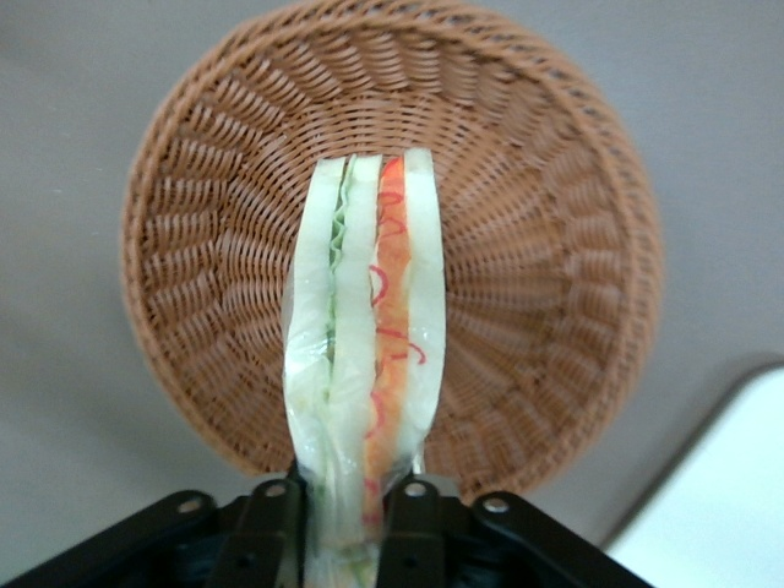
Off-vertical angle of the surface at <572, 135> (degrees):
22°
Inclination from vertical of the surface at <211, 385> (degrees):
30°
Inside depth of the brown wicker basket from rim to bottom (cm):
5 cm
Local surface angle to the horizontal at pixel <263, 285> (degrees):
2°
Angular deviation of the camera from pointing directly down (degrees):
17°
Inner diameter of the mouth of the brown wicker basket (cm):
26 cm
